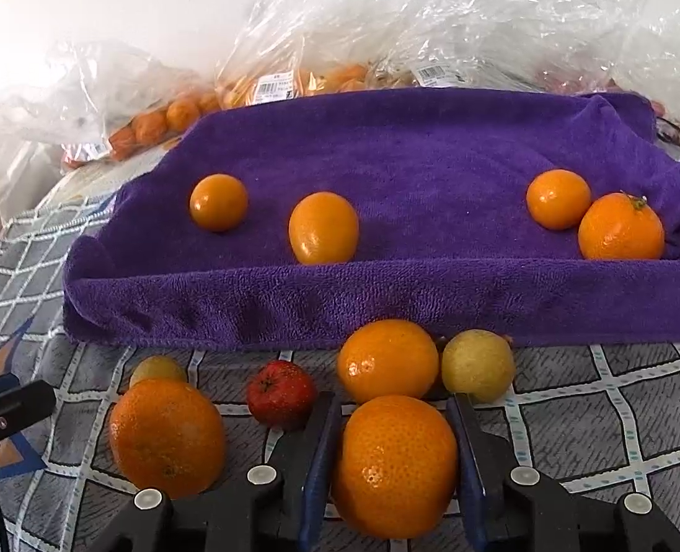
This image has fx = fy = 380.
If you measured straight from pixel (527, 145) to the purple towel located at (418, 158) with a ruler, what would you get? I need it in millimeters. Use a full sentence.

Going straight from pixel (527, 145) to the purple towel located at (418, 158) covers 81 mm.

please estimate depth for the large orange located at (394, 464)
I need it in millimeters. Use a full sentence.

From the lens, the large orange located at (394, 464) is about 81 mm away.

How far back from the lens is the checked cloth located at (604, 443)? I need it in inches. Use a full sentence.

From the lens, the checked cloth located at (604, 443) is about 3.9 in away.

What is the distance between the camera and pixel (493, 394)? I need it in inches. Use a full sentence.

The depth of pixel (493, 394) is 4.5 in.

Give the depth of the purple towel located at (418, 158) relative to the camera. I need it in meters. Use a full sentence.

The estimated depth of the purple towel located at (418, 158) from the camera is 0.245 m.

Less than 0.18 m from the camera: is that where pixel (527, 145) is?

nope

